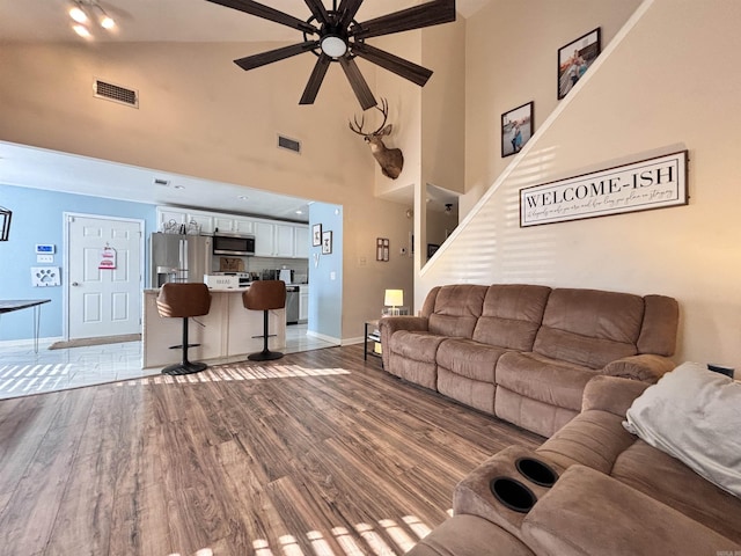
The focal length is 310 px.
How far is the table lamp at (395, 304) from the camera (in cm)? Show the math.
Endpoints: (394, 289), (394, 315)
Actual span ≈ 34.4 cm
Span in the image = 315 − 289 = 26 px
Distance from the camera = focal length × actual span / span in the image = 310 × 34.4 / 26 = 410.2 cm
